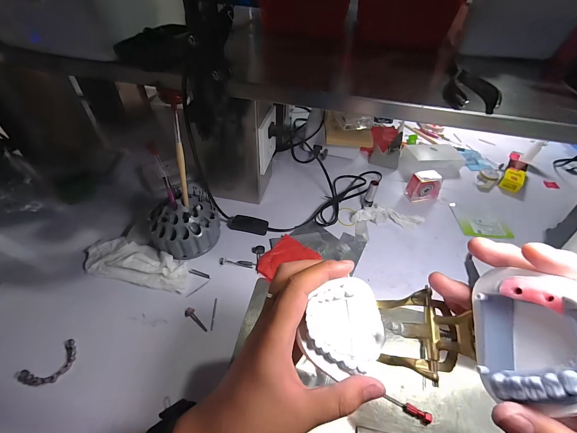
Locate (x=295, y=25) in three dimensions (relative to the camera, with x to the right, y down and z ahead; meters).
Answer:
(0.012, -0.321, 0.459)

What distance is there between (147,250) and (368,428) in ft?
1.21

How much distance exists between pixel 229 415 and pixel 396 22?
0.55 m

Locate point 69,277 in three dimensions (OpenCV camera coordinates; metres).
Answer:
(-0.308, 0.086, 0.385)

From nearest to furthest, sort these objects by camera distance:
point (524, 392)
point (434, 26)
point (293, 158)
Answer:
point (524, 392)
point (434, 26)
point (293, 158)

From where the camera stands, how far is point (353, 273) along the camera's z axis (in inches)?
16.58

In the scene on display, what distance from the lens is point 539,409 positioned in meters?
0.14

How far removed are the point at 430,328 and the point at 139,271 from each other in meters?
0.37

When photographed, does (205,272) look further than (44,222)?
No

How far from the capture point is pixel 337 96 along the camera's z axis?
50.9 cm

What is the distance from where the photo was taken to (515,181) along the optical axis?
561 millimetres

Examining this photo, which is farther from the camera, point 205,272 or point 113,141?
point 113,141

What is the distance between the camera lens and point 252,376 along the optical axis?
0.627 ft

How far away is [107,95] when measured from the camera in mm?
677

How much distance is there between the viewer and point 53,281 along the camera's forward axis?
38.1cm

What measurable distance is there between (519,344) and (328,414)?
0.13m

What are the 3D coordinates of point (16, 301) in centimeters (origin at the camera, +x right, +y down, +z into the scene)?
(-35.1, 10.9, 35.2)

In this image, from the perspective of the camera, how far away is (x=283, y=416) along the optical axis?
18.6 cm

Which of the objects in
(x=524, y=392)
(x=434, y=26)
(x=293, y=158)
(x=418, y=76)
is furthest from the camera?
(x=293, y=158)

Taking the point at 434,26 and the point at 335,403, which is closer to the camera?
the point at 335,403

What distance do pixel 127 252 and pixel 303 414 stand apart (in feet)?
1.14

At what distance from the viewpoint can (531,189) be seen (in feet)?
1.84

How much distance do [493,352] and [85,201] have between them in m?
0.61
